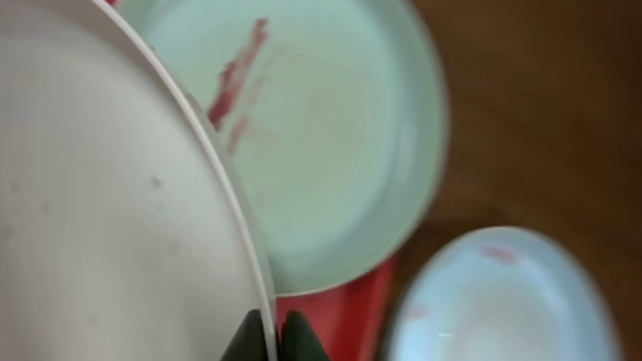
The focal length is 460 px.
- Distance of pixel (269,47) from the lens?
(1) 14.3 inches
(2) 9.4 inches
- (2) 9.4 inches
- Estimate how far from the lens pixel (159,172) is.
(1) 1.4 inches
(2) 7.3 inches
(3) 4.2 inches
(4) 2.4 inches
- (3) 4.2 inches
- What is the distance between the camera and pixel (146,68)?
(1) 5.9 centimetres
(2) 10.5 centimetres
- (2) 10.5 centimetres
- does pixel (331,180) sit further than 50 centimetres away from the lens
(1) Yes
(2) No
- (2) No
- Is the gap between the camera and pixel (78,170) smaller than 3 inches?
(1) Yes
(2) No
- (2) No
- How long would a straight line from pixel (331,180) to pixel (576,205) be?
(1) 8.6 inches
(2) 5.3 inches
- (1) 8.6 inches
